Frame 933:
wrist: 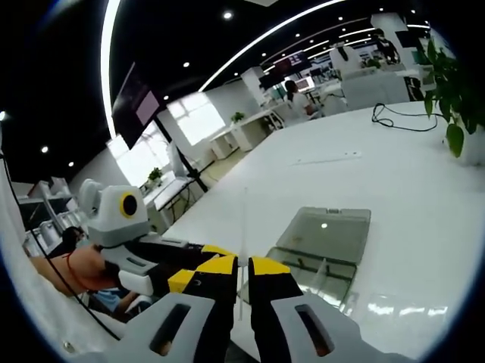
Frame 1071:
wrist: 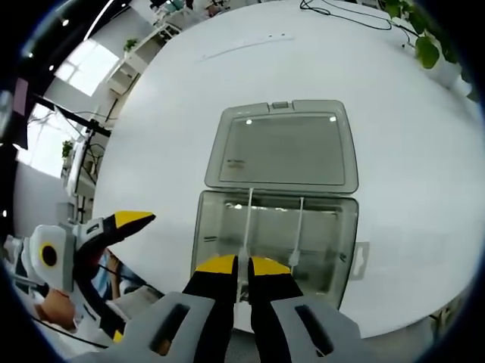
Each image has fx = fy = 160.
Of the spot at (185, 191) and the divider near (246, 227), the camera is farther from the spot at (185, 191).
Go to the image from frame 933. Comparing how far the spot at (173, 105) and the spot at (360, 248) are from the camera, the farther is the spot at (173, 105).
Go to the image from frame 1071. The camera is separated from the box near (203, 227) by 0.18 meters.
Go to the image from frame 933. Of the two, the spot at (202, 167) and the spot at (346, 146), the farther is the spot at (202, 167).
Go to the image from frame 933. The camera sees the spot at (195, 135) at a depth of 5.10 meters.
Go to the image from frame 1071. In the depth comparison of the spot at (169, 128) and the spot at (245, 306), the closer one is the spot at (245, 306).
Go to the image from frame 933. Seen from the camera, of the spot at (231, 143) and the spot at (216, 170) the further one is the spot at (231, 143).
